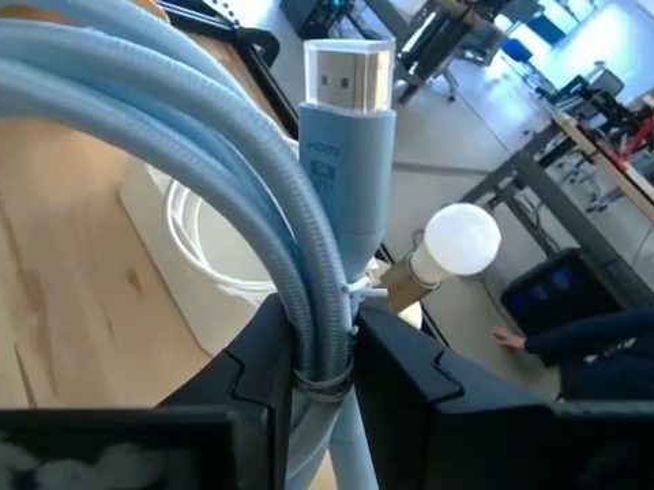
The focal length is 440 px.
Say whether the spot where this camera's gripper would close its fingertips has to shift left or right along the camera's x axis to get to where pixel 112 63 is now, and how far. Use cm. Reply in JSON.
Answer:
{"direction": "left", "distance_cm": 3.7}

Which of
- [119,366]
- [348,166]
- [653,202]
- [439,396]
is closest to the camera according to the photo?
[439,396]

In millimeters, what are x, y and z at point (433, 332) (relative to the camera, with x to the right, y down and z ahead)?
(109, 90, 468)

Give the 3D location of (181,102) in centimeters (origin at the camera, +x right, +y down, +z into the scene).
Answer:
(-2.6, -2.5, 7.6)

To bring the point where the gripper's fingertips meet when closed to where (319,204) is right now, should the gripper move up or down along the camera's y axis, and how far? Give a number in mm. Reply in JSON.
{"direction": "up", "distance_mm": 25}

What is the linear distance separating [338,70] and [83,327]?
25.5 cm

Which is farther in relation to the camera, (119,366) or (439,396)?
(119,366)

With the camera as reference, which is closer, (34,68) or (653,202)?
(34,68)

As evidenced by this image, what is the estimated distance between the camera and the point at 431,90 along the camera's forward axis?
4.236 meters

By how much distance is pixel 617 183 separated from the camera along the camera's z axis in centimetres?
241.9

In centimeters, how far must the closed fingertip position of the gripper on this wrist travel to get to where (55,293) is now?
23.6

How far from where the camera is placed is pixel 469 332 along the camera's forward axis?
2.230 m

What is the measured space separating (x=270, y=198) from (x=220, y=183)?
0.011m

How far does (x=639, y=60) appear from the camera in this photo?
4262mm

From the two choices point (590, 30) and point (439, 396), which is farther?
point (590, 30)

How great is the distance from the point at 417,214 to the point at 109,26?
2.560 metres

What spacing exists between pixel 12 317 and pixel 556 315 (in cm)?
254.9

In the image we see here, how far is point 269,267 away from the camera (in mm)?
86

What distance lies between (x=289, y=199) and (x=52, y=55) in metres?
0.048

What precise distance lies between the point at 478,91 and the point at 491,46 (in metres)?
0.694

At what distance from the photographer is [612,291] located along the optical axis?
222.9cm

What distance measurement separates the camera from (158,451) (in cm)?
3.4

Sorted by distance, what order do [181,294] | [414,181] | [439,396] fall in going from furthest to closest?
[414,181]
[181,294]
[439,396]

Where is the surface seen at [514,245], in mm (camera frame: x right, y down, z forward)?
(1213, 3, 3001)

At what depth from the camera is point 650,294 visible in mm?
2248

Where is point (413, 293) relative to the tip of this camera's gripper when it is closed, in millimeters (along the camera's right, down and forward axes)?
(75, 25, 291)

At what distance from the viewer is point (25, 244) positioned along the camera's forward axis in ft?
0.898
